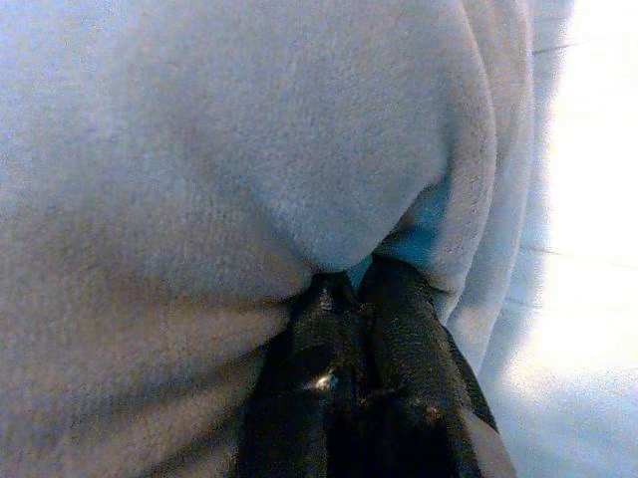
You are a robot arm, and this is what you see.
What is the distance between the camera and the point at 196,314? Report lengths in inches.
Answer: It's about 2 inches away.
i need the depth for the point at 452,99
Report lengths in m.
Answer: Roughly 0.07 metres from the viewpoint.
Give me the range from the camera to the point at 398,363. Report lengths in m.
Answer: Approximately 0.06 metres.
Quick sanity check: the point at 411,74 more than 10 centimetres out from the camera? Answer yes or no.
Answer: no
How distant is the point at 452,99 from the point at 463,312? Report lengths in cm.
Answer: It comes to 6 centimetres.
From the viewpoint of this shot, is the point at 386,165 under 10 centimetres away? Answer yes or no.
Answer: yes
